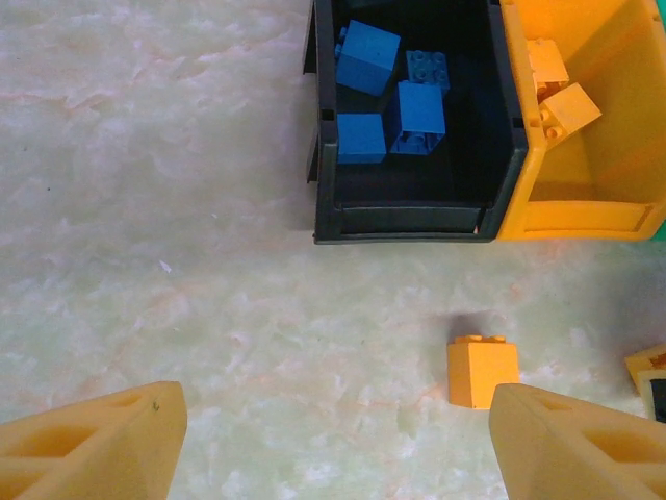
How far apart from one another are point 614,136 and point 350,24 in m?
0.215

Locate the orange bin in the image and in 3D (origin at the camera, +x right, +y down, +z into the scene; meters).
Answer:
(583, 214), at (0.167, -0.024, 0.271)

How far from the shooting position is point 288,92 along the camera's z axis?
308mm

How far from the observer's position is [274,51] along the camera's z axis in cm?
31.6

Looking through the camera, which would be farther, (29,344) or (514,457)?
(29,344)

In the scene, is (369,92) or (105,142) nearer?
(105,142)

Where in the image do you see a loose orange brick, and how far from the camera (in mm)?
[482,372], 243 mm

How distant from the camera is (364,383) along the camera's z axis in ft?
0.856

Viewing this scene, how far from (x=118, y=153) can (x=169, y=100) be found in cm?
5.3

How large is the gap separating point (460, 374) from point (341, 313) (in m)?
0.084

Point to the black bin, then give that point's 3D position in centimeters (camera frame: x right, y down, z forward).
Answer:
(325, 156), at (-0.4, -4.9, 21.7)

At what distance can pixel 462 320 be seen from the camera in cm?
28.3

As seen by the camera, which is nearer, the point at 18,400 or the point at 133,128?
the point at 18,400

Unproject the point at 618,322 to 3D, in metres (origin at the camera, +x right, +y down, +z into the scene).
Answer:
(0.213, 0.054, 0.301)

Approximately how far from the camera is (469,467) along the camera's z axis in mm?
257

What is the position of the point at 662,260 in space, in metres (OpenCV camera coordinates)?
(0.262, 0.009, 0.322)

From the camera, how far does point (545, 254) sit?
1.007 feet

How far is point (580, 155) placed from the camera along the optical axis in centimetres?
33.2

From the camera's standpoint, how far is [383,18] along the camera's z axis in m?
0.299

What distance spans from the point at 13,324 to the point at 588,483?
0.943 feet
